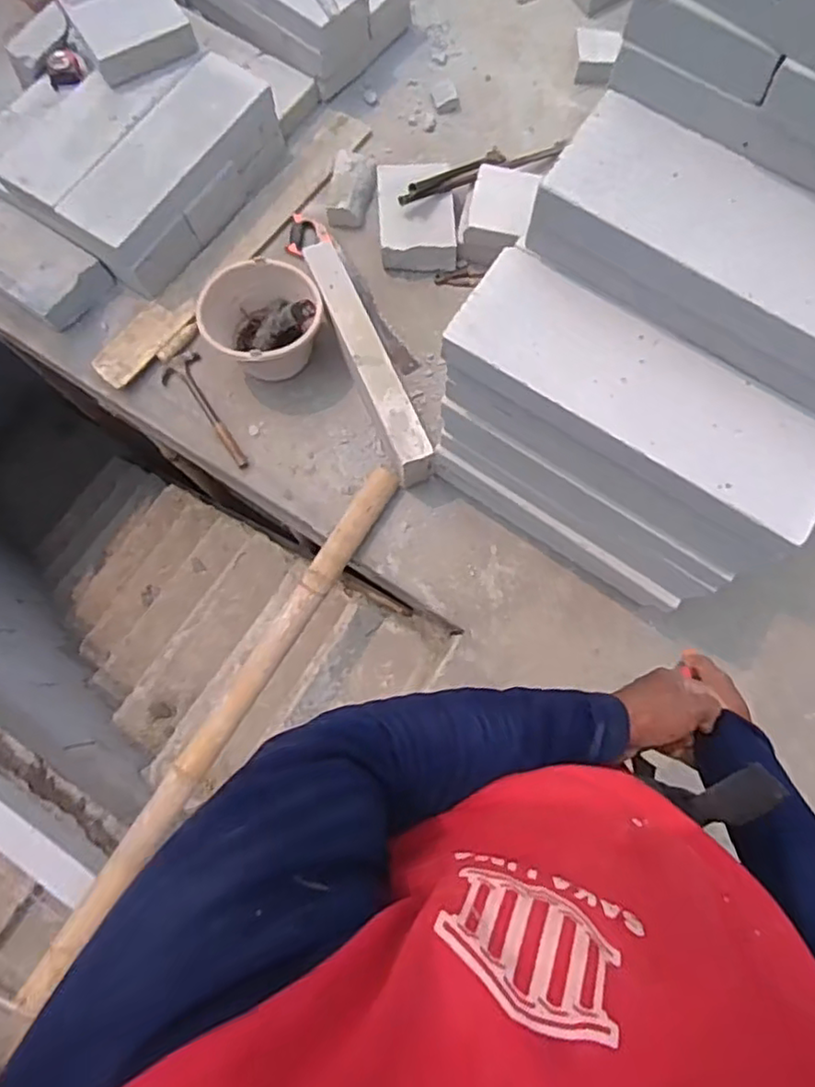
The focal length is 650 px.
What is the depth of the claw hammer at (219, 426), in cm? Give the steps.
Edges: (185, 351), (241, 469)
Real size parallel to the image plane ≈ 32.3 cm
Apparent size = √((241 − 185)² + (469 − 351)²) = 131 px
Distance from the camera = focal length × real size / apparent size = 650 × 32.3 / 131 = 160.3 cm
